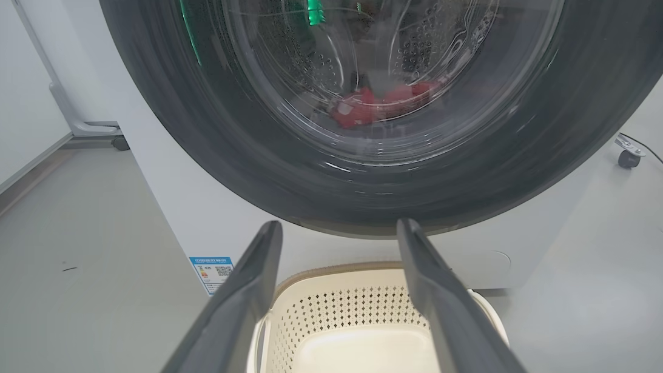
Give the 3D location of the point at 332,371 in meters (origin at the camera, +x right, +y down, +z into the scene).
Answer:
(0.001, 0.257, 0.399)

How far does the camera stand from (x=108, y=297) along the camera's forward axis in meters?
0.446

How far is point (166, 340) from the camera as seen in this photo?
41.1 cm

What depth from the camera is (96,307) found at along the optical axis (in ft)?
1.417

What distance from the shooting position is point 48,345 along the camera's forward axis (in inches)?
15.14

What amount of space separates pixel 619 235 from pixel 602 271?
0.583 feet

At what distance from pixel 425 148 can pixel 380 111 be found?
72 millimetres

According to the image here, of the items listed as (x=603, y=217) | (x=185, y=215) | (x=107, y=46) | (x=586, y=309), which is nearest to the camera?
(x=107, y=46)

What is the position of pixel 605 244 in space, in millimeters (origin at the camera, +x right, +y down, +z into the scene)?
(672, 142, 689)

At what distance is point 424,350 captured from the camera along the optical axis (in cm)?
42.5

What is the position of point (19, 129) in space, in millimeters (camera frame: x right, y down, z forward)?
(-770, -142, 708)

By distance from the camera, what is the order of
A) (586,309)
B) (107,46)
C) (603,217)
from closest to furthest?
(107,46) < (586,309) < (603,217)

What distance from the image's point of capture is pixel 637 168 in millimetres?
992

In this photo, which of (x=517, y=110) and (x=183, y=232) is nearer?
(x=517, y=110)

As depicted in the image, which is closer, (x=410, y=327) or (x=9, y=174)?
(x=410, y=327)

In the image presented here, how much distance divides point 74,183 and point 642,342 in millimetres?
1191

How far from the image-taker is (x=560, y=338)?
49.4 centimetres

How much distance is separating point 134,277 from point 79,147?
1.646 feet

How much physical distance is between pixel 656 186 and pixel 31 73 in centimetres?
188.8

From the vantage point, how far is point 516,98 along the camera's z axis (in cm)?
30.2

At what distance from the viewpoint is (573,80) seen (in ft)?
0.863

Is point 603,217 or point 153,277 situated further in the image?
point 603,217

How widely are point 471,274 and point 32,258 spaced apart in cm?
73.6
